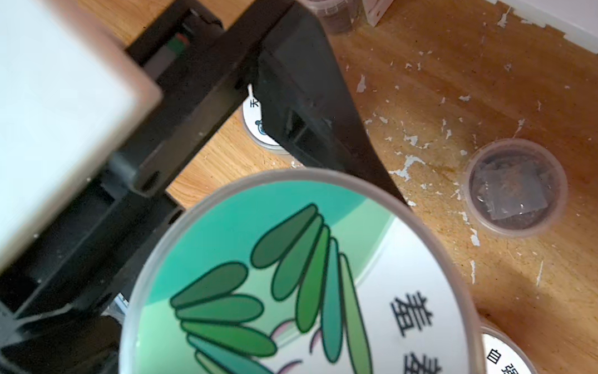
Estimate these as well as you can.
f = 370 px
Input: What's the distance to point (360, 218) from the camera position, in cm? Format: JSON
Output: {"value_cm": 8.9}
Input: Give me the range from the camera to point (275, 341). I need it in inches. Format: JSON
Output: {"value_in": 3.2}
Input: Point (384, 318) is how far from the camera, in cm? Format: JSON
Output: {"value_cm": 8.3}
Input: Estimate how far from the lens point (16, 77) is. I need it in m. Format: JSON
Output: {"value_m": 0.050}
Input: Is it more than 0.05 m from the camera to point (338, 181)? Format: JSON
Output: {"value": true}
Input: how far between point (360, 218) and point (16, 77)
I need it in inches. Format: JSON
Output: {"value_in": 2.7}
